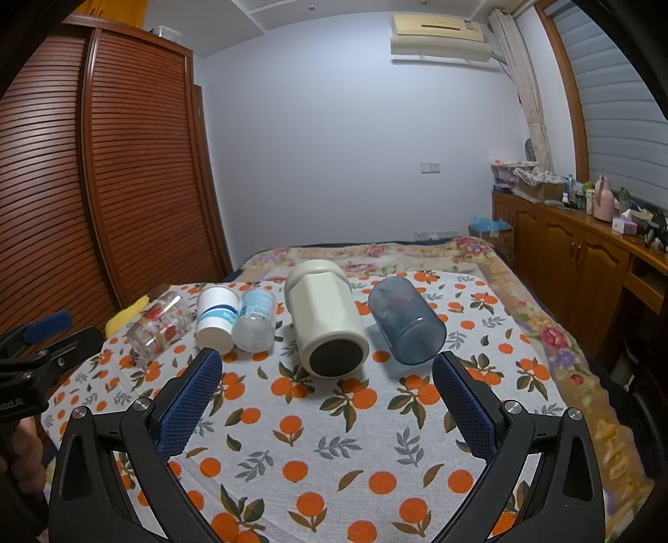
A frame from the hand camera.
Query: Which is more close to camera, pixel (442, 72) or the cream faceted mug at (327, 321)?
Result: The cream faceted mug at (327, 321).
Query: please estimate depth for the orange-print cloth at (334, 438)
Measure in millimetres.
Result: ~193 millimetres.
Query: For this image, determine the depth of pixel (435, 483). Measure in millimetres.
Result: ~135 millimetres.
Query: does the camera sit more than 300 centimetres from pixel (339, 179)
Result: No.
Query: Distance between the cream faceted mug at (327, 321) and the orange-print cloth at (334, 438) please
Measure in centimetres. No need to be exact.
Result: ~11 centimetres.
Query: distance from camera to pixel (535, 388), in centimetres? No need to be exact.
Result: ~18 centimetres.
